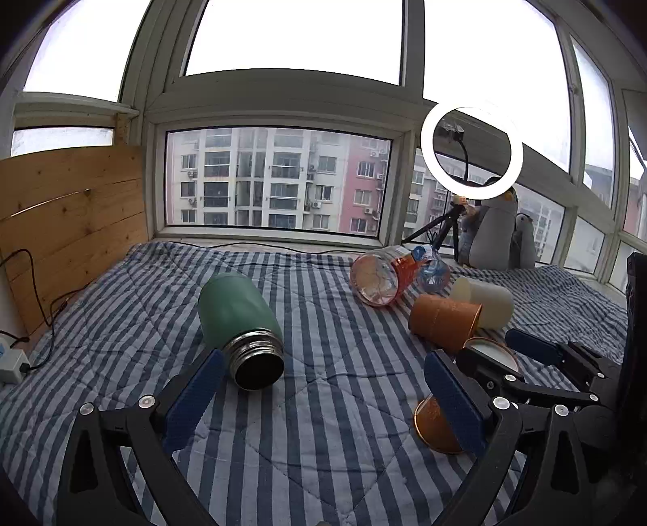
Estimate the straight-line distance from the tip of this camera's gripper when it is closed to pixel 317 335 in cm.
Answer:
17.0

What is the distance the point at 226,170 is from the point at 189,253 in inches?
10.68

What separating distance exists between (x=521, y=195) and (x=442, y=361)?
94.5 cm

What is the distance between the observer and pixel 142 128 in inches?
17.38

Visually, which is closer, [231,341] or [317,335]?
[231,341]

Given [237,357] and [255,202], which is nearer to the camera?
[237,357]

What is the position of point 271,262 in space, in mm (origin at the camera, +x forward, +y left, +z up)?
(471, 102, 25)

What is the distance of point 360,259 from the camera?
363 mm

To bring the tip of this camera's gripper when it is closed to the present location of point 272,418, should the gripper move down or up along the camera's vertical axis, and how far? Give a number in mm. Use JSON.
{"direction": "down", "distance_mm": 84}

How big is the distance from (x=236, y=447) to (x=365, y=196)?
63.7 centimetres

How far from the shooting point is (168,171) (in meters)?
0.565

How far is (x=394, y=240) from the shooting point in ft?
2.144

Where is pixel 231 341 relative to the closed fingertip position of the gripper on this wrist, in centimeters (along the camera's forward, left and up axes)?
(5.7, 7.5, -1.9)

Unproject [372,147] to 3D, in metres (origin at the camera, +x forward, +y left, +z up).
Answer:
(0.591, -0.128, 0.342)

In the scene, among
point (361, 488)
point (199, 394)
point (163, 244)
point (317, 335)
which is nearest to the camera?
point (199, 394)

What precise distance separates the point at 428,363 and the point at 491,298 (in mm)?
281

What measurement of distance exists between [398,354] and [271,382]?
152mm

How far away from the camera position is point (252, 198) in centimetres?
63.1

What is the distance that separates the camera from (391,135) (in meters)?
0.552

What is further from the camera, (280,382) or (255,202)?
(255,202)

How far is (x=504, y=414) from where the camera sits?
55 millimetres

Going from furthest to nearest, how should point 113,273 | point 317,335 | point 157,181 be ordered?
point 157,181 → point 113,273 → point 317,335

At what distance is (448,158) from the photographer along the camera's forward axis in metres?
0.556

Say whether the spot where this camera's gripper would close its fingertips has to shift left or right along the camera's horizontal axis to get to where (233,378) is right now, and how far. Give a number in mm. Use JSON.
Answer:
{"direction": "left", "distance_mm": 73}

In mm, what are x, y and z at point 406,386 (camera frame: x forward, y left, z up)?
(227, -83, -113)

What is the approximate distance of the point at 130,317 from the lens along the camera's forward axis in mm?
259

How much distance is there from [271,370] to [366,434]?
0.319 ft
